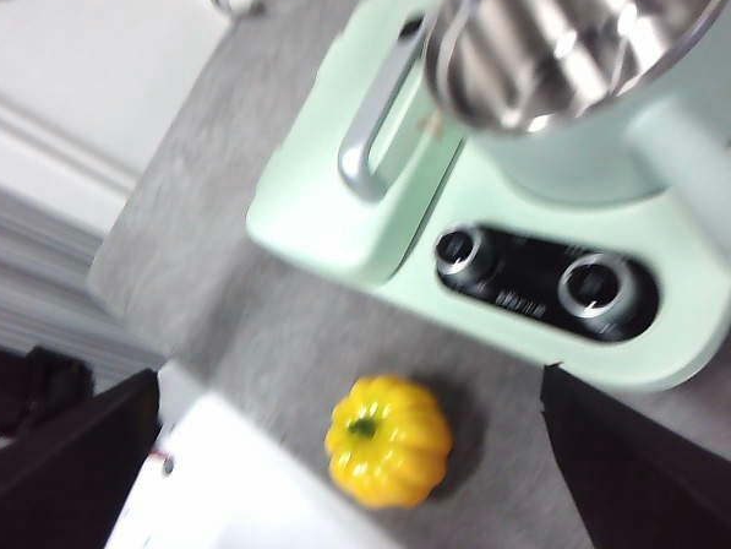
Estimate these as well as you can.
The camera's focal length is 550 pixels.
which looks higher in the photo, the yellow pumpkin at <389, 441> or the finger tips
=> the finger tips
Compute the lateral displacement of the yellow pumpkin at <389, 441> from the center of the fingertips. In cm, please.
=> 2.4 cm to the right
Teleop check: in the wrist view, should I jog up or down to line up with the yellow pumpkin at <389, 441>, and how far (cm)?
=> 15.8 cm down
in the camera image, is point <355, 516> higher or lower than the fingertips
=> lower
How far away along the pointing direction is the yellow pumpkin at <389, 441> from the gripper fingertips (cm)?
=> 16.9 cm
